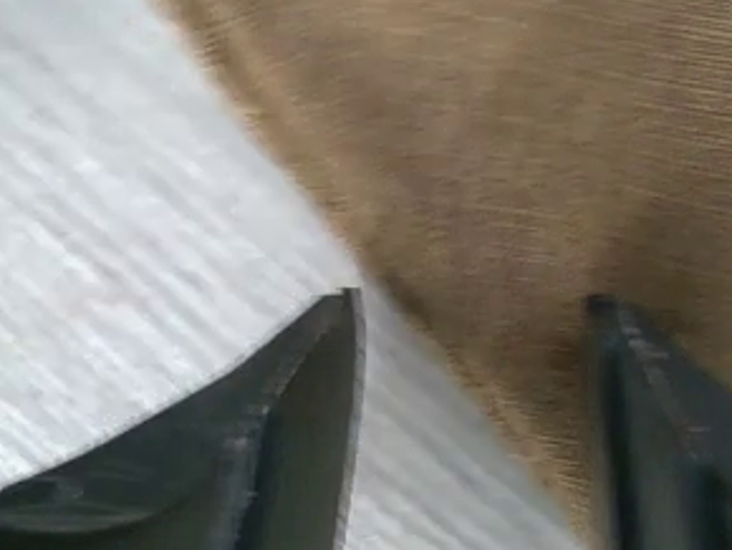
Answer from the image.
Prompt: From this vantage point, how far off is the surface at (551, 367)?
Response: 16.0 cm, roughly.

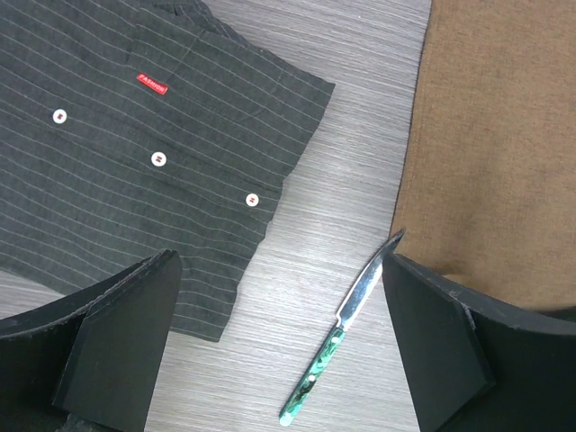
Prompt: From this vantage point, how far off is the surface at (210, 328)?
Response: 33.0 cm, roughly.

